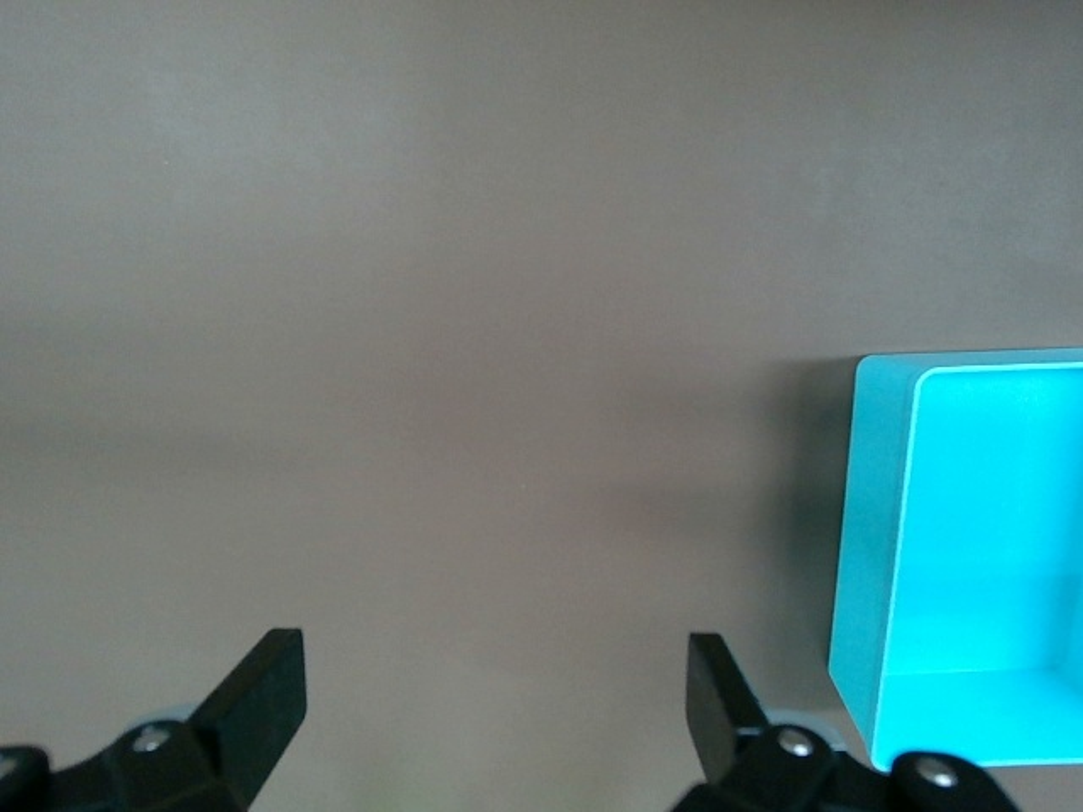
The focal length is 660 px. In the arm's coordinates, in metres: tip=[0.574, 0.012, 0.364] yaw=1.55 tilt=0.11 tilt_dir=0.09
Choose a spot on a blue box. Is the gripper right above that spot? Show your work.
Blue box: at (882, 542)
Where the gripper would land: (521, 380)
Error right in the picture ≈ 0.266 m
Error up in the picture ≈ -0.111 m
Picture right, in the arm's axes = (cos(yaw), sin(yaw)) = (cos(1.55), sin(1.55)) = (0.021, 1.000)
Picture up, in the arm's axes = (-sin(yaw), cos(yaw)) = (-1.000, 0.021)
Move = error right × picture right + error up × picture up = 0.266 × (0.021, 1.000) + (-0.111) × (-1.000, 0.021) = (0.117, 0.264) m
New position = tip + move = (0.574, 0.012) + (0.117, 0.264) = (0.691, 0.276) m
Length of the move = √(0.117² + 0.264²) = 0.289 m
Lined up (within 0.02 m)? 0.289 ≥ 0.02, so no
